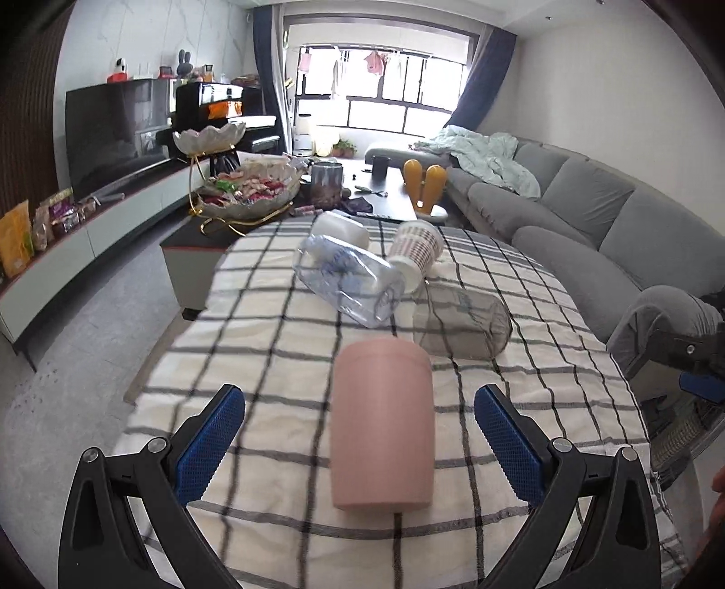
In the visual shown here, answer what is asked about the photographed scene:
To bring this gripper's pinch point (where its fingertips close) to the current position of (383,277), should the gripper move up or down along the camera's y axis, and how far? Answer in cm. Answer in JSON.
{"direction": "up", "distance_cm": 6.5}

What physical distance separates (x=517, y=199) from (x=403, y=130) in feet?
11.73

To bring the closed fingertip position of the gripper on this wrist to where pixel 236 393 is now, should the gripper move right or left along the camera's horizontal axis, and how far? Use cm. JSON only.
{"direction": "left", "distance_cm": 4.8}

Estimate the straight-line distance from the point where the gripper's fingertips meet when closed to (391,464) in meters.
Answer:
0.05

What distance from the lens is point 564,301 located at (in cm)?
39.2

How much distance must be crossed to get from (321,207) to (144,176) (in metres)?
1.73

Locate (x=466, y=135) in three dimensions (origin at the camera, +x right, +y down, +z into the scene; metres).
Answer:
(1.067, -1.719, 2.246)

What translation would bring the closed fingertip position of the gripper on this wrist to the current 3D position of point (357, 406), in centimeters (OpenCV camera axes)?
(-0.1, 2.4, 2.9)

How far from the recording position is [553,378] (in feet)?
0.85

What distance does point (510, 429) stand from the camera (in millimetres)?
75

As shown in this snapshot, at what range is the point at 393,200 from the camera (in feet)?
3.26

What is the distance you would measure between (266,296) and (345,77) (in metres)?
4.70

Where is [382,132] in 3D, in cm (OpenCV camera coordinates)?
(38.3, -295.2, 402.8)

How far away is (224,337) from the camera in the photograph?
263 mm

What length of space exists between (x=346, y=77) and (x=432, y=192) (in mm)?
3739

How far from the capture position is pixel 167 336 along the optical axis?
0.87m

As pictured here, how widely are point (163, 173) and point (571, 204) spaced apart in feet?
9.10

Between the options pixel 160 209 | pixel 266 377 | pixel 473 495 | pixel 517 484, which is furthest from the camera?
pixel 160 209

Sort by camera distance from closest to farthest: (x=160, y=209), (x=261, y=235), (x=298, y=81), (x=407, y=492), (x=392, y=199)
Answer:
(x=407, y=492), (x=261, y=235), (x=392, y=199), (x=160, y=209), (x=298, y=81)

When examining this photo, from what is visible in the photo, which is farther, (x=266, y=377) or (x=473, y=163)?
(x=473, y=163)

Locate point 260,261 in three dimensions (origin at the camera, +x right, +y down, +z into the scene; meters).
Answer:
(-0.143, -0.068, 0.383)

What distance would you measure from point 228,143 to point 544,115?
2.93 metres

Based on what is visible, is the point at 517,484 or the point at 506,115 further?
the point at 506,115

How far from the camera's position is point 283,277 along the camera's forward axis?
0.36m

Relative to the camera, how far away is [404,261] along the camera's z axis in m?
0.33

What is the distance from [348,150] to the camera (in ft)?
13.81

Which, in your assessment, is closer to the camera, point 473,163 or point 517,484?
point 517,484
